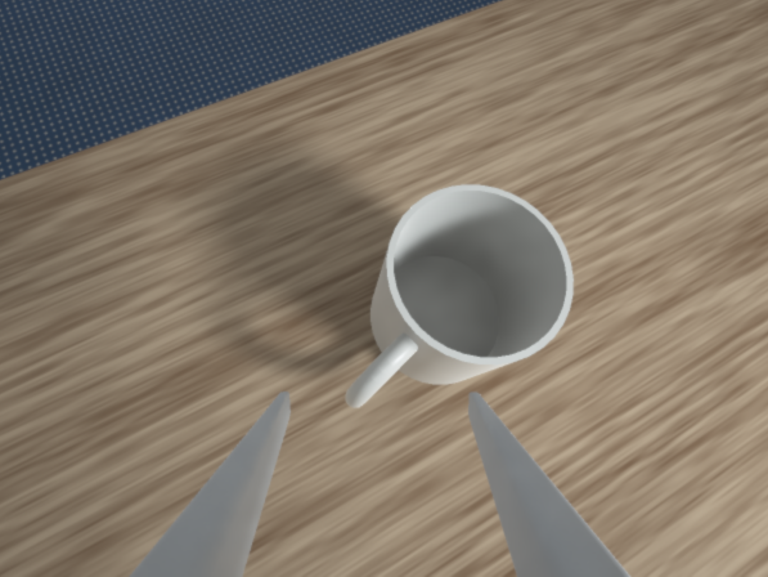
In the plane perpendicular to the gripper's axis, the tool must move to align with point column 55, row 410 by 17.5 cm to the left and 6.5 cm down.
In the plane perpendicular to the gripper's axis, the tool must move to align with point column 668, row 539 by 16.0 cm to the right and 13.5 cm down.
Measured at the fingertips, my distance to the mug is 16.5 cm.
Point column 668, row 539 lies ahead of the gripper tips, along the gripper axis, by 9.0 cm.
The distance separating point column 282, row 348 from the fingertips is 14.6 cm.
